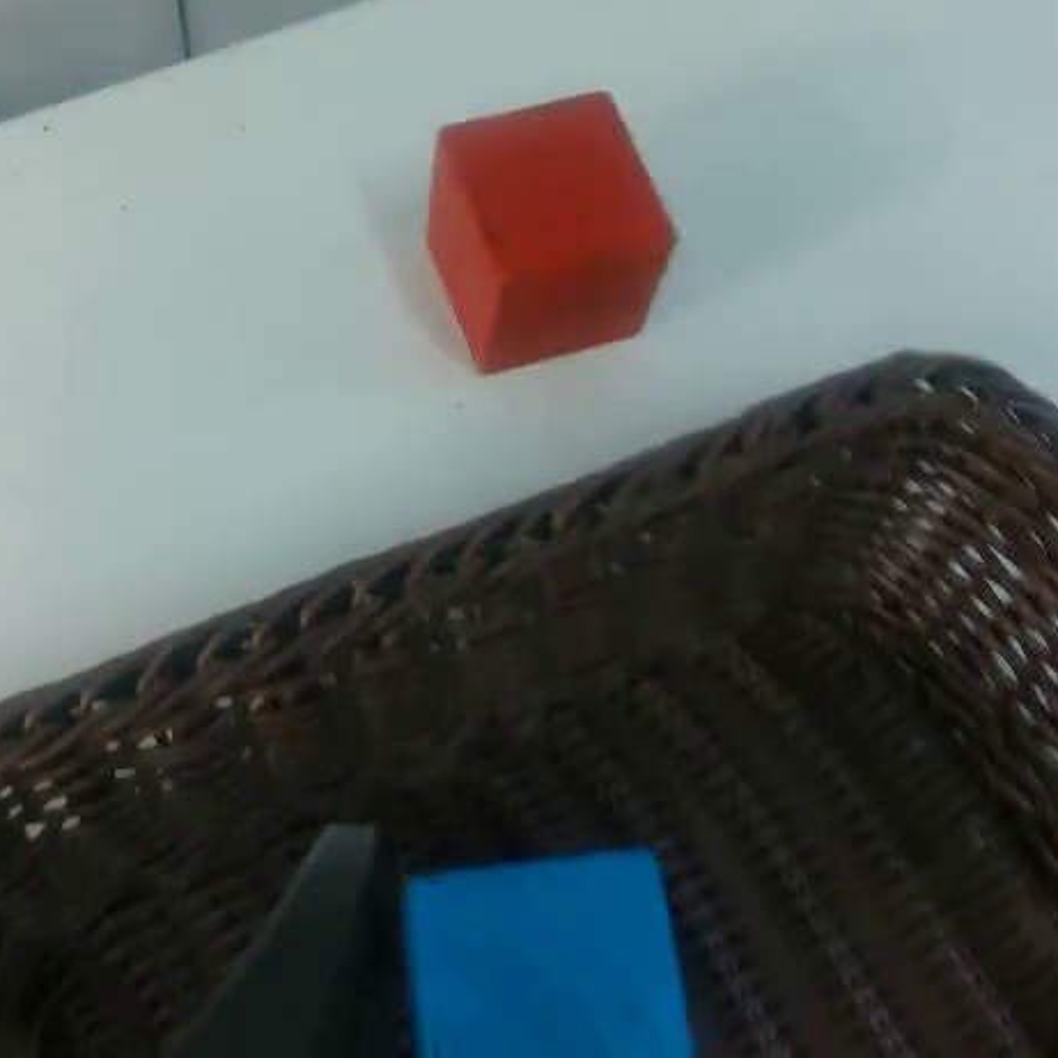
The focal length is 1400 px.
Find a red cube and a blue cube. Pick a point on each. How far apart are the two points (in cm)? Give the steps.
Red cube: pixel (549, 228), depth ≈ 35.5 cm
Blue cube: pixel (545, 962), depth ≈ 26.5 cm
Offset in the image plane ≈ 15.8 cm
Depth offset = 35.5 - 26.5 = 9.0 cm
Distance = √(offset in the image plane² + depth offset²) = √(15.8² + 9.0²) = 18.2 cm
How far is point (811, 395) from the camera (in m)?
0.317
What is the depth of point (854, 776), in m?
0.339
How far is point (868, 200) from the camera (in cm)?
42.5
